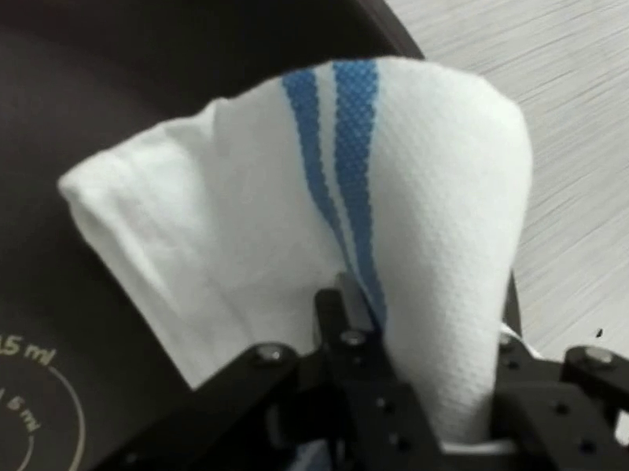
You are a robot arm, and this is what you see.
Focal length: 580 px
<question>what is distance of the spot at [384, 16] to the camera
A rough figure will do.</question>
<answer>Roughly 0.16 metres</answer>
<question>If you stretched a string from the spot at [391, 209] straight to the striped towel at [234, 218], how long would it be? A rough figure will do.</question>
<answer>Roughly 0.06 metres</answer>
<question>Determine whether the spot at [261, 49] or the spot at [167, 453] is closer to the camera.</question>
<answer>The spot at [167, 453]</answer>
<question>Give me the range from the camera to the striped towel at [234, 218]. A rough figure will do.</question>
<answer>Roughly 0.18 metres</answer>
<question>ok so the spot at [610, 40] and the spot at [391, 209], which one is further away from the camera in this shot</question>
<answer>The spot at [610, 40]</answer>
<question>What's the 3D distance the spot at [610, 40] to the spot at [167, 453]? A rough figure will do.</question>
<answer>Roughly 0.30 metres</answer>
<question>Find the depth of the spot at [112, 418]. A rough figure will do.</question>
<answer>Roughly 0.18 metres</answer>
